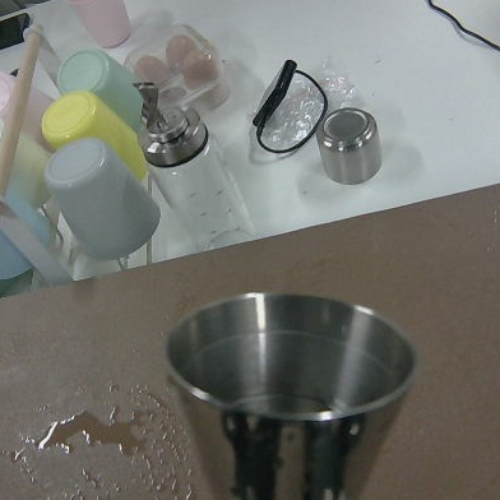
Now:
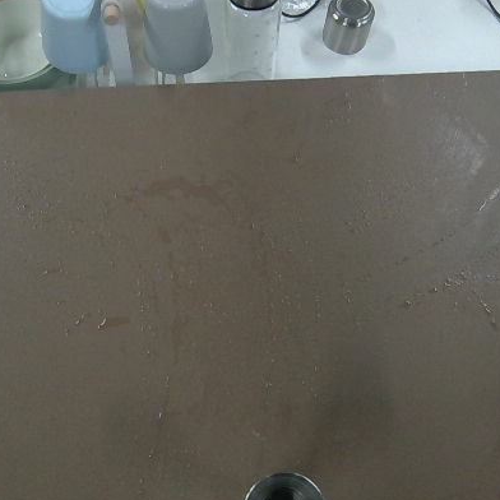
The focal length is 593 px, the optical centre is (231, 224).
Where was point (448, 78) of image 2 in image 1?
[471, 198]
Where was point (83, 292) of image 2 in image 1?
out of view
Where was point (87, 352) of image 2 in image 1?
out of view
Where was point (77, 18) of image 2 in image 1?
out of view
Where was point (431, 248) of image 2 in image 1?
[472, 499]
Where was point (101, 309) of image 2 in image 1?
out of view
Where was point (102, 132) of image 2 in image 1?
[2, 357]
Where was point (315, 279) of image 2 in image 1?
out of view
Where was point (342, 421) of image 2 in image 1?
out of view
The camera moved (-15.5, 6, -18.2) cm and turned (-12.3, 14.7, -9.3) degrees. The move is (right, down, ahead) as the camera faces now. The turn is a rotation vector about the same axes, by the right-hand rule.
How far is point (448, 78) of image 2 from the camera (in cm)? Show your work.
Match in image 1: (471, 198)
Lens distortion: small
Without the rotation = (471, 198) rotated by (12.3, -14.7, 9.3) degrees = (322, 99)
Shift in x = 322 - 448 = -126 px
Pixels from centre = 322 - 231 = 91 px
Depth = (focal length · move right - pixels from centre · move ahead) / shift = (593 · (-15.5) - 91 · (-18.2)) / (-126) = (-9191.5 - (-1656.2)) / (-126) = -7535.3 / (-126) = 59.8 cm
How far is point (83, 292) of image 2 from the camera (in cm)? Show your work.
Match in image 1: out of view, so can't triangulate
Depth by eye ≈ 49.5 cm
